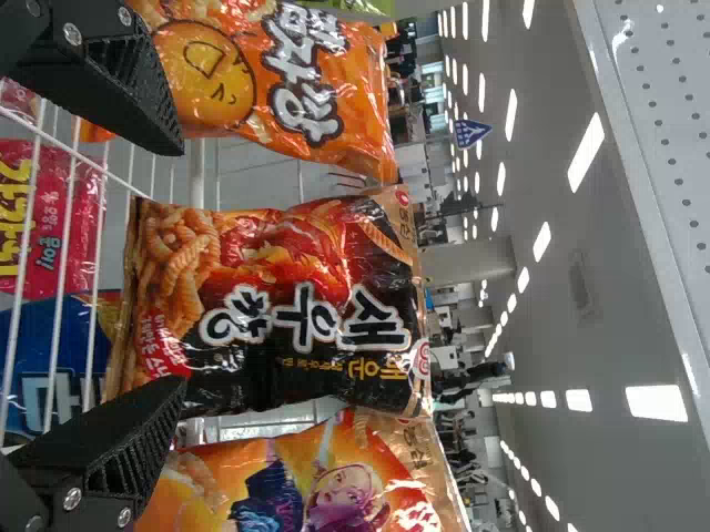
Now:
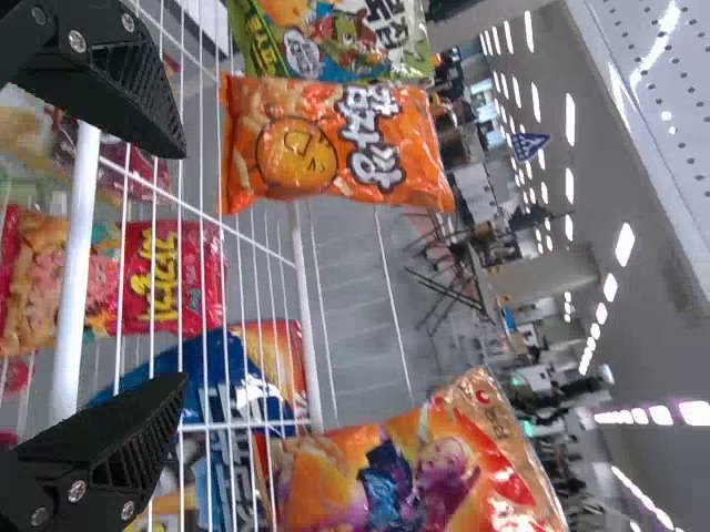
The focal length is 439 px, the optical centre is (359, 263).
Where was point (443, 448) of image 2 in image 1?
[346, 478]
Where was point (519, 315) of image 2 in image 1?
[438, 297]
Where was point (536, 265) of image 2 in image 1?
[459, 251]
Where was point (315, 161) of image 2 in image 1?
[224, 88]
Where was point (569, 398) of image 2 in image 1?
[474, 380]
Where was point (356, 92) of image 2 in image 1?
[293, 11]
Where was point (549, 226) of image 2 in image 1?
[477, 215]
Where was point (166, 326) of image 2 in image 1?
[3, 283]
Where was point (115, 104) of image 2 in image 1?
on the gripper
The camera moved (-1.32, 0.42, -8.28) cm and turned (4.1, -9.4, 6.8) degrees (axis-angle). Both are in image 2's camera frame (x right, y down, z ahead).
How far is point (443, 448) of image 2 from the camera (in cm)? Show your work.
Same point in image 1: (346, 478)
Lens distortion: small
Without the rotation = (346, 478) rotated by (-4.1, 9.4, -6.8) degrees = (448, 517)
Parallax in y = 517 - 448 = 69 px
Pixels from centre = 517 - 263 = 254 px
Depth = (focal length * move down - pixels from centre * move ahead) / parallax = (439 * 0.42 - 254 * (-8.28)) / 69 = (184.38 - (-2103.12)) / 69 = 2287.5 / 69 = 33.2 cm
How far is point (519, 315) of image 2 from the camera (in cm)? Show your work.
Same point in image 1: (438, 297)
Lens distortion: small
Without the rotation = (438, 297) rotated by (-4.1, 9.4, -6.8) degrees = (522, 317)
Parallax in x = 522 - 519 = 3 px, too small to triangulate
Depth ≈ 591.4 cm
